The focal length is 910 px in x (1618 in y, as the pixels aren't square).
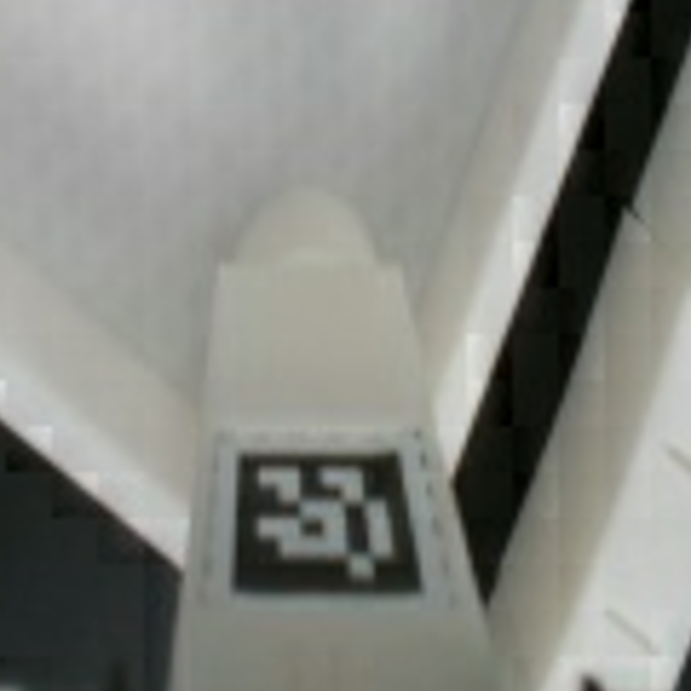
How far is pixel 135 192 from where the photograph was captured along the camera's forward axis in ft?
0.580

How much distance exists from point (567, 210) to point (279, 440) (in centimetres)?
9.3

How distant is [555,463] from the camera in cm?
18.9

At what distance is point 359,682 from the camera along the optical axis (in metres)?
0.085

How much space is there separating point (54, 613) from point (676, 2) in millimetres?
146

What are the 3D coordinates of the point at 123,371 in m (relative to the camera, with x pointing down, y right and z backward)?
(0.003, -0.043, -0.175)

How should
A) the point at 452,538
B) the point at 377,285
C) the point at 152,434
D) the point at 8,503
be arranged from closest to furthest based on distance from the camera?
the point at 452,538 → the point at 377,285 → the point at 152,434 → the point at 8,503

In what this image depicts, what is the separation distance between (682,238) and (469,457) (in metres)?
0.050

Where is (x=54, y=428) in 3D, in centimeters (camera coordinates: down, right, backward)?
(0.8, -5.0, -15.6)

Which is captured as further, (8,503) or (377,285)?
(8,503)

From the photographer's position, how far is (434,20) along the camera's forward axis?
0.570 ft

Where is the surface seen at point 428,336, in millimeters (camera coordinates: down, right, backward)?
(-1, 16, -171)

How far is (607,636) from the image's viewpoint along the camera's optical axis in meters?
0.170

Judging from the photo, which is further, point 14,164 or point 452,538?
point 14,164

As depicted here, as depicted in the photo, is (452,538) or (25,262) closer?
(452,538)

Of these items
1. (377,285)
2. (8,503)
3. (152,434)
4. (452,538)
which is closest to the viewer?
(452,538)

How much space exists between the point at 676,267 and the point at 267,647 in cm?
10.5

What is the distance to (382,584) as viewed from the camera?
95mm

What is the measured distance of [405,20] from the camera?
17.4 centimetres

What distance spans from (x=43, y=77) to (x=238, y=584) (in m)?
0.101

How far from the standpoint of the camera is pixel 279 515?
101mm

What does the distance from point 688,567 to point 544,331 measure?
3.8 centimetres

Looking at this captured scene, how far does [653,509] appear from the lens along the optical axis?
0.544 feet
